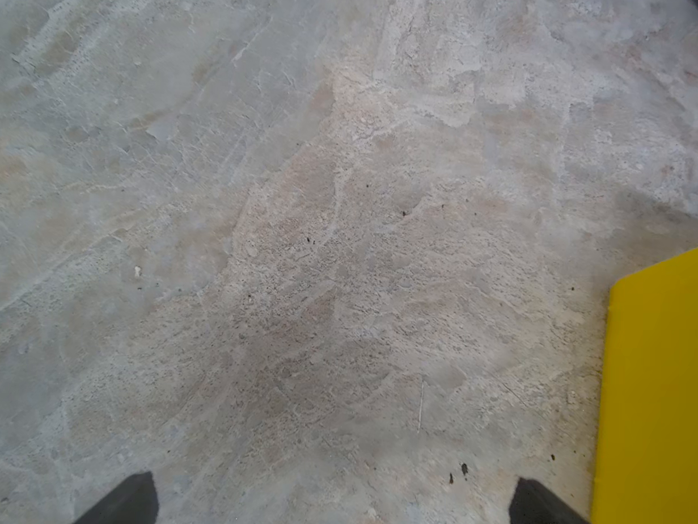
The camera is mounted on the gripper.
Tell me how far into the scene pixel <386, 119> sits, measured from the camera. Roughly is fine. Write numbers in words. twenty-three centimetres
Checking: how far is pixel <266, 19> from my camera right now? Roughly is fine. Write numbers in words. twenty-four centimetres
Estimate how far from the lens pixel <26, 428> is. Roughly is fine. Write numbers in words. sixteen centimetres
depth of pixel <617, 292> relative to pixel <89, 409>, how much more
Roughly is fine. Write numbers in words. five centimetres
Looking at this photo, what's the depth of pixel <586, 321>? Roughly is fine. Write numbers in words. twenty-two centimetres
Find out if pixel <577, 194> is farther than 15 centimetres from the camera
Yes or no? yes
